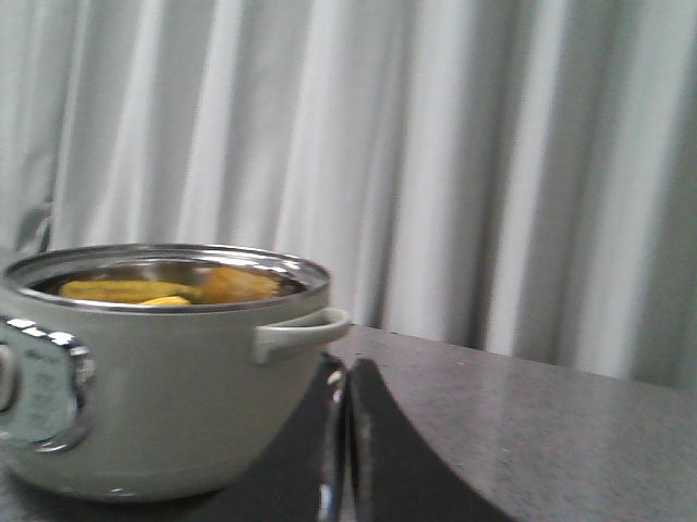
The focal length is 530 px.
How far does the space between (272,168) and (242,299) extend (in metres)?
0.397

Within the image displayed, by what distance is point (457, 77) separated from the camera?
0.681 m

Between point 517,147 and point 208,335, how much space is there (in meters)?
0.497

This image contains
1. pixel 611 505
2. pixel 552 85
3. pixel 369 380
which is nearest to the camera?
pixel 369 380

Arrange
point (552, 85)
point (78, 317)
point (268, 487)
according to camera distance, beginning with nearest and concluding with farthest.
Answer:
point (268, 487)
point (78, 317)
point (552, 85)

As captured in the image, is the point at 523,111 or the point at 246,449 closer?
the point at 246,449

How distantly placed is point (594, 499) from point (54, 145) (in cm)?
109.9

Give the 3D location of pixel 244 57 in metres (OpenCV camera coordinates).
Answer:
(-0.169, -0.302, 0.839)

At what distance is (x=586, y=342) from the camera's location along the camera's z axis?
66.8cm

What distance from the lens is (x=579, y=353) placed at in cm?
67.6

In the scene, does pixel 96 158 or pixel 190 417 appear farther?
pixel 96 158

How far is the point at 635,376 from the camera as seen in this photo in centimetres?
65.8

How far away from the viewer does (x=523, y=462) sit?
44.0cm

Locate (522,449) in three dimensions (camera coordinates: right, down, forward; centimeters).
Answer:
(14.5, 17.2, 46.1)

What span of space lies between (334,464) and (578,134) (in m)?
0.673

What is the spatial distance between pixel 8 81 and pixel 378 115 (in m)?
0.811

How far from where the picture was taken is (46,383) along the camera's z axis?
1.002ft

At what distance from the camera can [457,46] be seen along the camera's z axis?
2.221ft

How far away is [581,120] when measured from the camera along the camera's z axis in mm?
659

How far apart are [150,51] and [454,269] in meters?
0.622

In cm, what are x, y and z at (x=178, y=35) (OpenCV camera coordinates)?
(-29.5, -36.2, 90.7)

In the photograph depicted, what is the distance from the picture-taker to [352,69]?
73.3 cm

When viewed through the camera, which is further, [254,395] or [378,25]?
[378,25]
